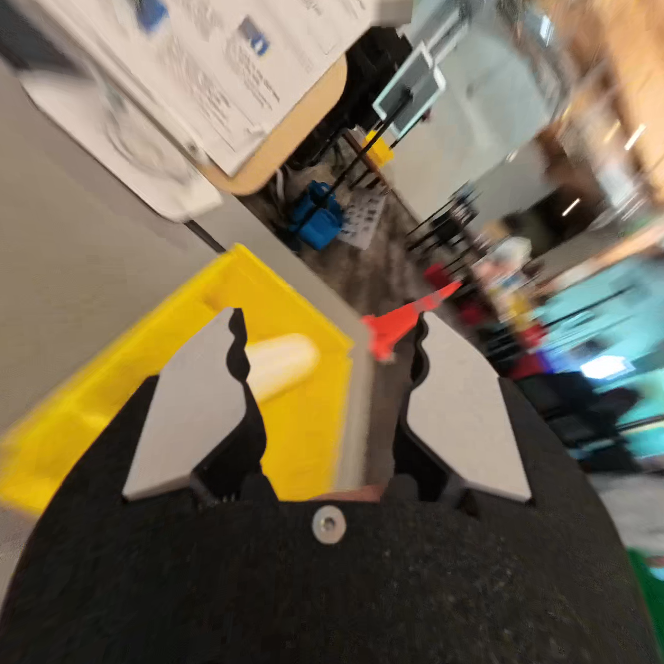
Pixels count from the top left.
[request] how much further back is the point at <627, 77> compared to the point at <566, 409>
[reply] 102 cm
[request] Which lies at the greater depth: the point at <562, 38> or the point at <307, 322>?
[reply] the point at <562, 38>
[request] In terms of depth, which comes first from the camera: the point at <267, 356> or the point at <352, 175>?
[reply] the point at <267, 356>
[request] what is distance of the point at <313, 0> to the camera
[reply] 33 cm
